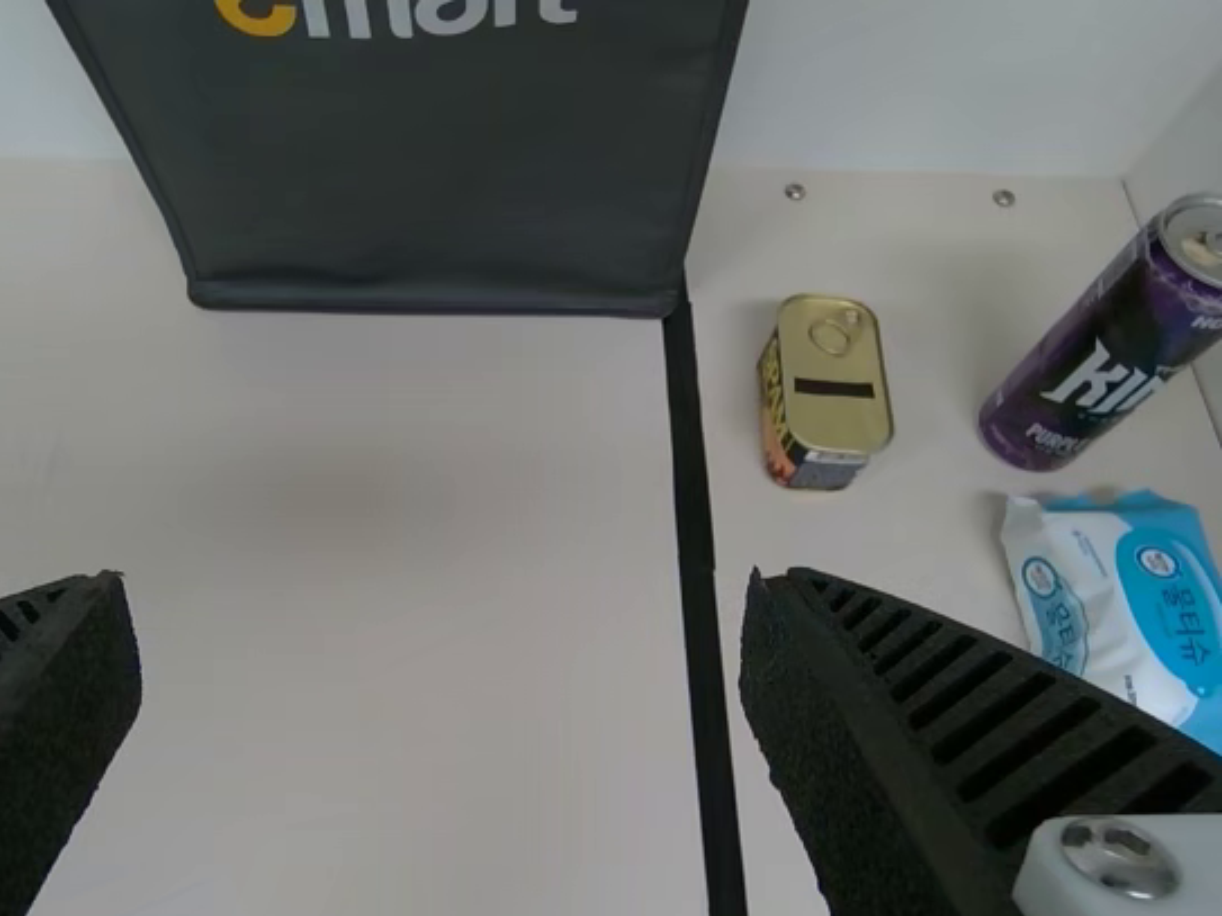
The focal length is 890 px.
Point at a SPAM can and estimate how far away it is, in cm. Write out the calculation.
Pixel: (820, 370)
Edges: (821, 297), (830, 490)
Span in pixels = sqrt((830 - 821)^2 + (490 - 297)^2) = 193 px
Physical span ≈ 10.8 cm
Distance from the camera = focal length * physical span / span in pixels = 890 * 10.8 / 193 = 49.8 cm
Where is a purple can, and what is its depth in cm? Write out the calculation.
Pixel: (1148, 316)
Edges: (1080, 299), (1166, 379)
Span in pixels = sqrt((1166 - 1080)^2 + (379 - 299)^2) = 117 px
Physical span ≈ 5.3 cm
Distance from the camera = focal length * physical span / span in pixels = 890 * 5.3 / 117 = 40.3 cm
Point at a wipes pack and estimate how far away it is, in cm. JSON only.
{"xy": [1115, 579], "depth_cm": 41.6}
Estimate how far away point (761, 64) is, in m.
0.53
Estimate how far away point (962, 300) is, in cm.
55.4
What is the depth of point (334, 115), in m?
0.41
